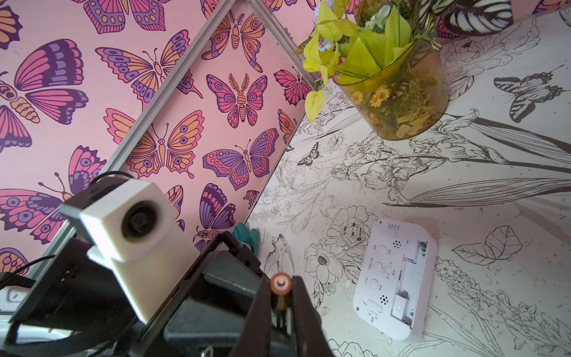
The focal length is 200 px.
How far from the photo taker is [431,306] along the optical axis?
0.860 feet

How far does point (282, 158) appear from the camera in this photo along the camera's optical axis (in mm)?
697

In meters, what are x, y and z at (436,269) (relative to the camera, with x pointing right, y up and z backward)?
(0.215, -0.122, -0.276)

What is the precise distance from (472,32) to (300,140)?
0.47 meters

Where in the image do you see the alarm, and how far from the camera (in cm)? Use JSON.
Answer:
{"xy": [395, 278], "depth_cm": 26.4}

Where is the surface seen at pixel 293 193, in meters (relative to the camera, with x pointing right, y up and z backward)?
(0.037, -0.050, -0.567)

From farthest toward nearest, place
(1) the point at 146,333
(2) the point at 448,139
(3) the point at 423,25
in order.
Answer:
(2) the point at 448,139, (3) the point at 423,25, (1) the point at 146,333

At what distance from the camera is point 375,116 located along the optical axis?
38.6cm

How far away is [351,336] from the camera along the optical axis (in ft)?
1.01

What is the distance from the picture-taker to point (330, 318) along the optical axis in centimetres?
34.4

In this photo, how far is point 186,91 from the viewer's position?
0.59 meters

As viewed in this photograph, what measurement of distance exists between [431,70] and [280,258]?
455 mm

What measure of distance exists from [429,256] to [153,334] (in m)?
0.30

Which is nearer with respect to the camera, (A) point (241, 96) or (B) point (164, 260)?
(B) point (164, 260)

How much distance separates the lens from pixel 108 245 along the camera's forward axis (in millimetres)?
100

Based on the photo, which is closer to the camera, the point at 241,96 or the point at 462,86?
the point at 462,86

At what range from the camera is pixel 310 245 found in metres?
0.44

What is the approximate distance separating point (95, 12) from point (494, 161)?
0.83 metres
